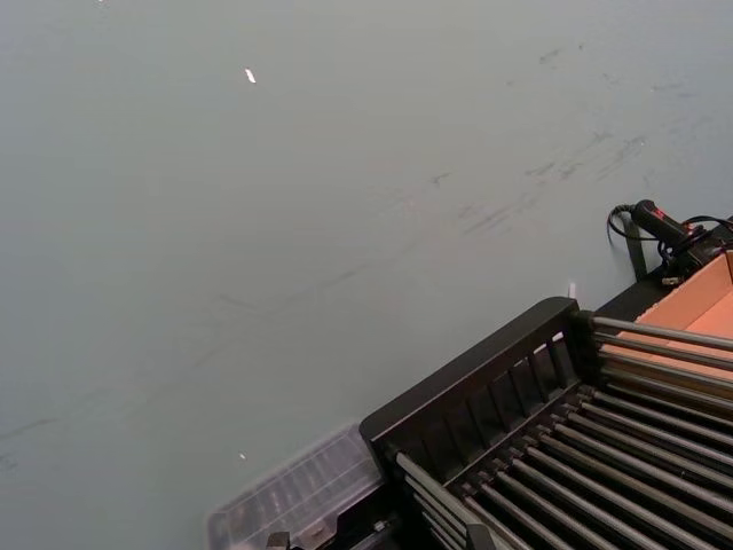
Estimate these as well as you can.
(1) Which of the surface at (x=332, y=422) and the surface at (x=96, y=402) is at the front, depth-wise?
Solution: surface at (x=96, y=402)
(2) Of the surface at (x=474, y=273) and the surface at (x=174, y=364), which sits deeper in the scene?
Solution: surface at (x=474, y=273)
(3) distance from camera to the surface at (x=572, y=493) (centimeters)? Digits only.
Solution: 32.6
